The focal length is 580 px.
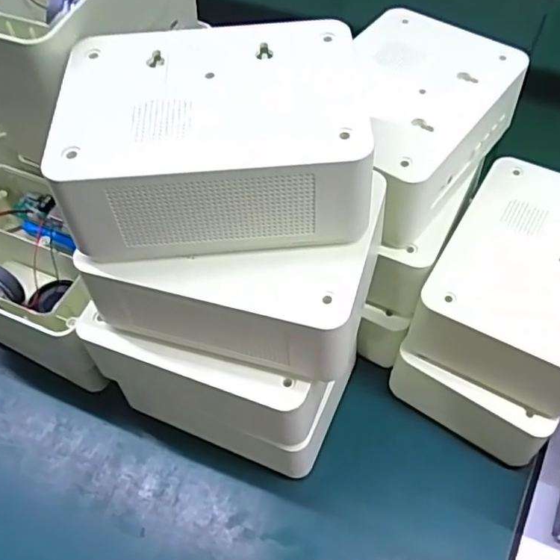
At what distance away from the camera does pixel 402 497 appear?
37.7 centimetres

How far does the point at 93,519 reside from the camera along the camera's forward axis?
1.228 feet

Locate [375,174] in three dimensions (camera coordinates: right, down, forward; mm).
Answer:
(50, -54, 298)

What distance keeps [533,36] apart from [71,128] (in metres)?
0.638

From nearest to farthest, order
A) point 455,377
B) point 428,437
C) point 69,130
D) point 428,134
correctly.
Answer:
point 69,130 < point 428,134 < point 455,377 < point 428,437

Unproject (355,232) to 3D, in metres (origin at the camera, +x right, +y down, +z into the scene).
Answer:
(0.036, -0.022, 0.273)

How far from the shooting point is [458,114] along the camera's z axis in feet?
1.092

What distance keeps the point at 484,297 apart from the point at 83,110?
233mm

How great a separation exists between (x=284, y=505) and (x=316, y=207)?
0.695 feet

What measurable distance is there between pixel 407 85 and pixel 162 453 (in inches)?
11.30

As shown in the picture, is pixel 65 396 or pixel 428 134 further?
pixel 65 396

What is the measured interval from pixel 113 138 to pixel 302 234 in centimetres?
9.2

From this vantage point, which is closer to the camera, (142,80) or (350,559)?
(142,80)

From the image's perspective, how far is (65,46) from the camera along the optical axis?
0.281 m

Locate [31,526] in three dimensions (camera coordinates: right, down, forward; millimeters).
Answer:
(-160, 158, 369)

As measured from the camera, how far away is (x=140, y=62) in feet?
0.912

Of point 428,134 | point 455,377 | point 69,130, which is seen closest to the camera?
point 69,130

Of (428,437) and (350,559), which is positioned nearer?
(350,559)

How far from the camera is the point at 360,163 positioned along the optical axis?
23.8 centimetres

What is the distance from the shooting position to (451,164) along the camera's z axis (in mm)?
337

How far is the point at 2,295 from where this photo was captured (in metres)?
0.375

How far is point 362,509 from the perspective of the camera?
370 millimetres

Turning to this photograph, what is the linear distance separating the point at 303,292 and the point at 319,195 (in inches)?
1.88
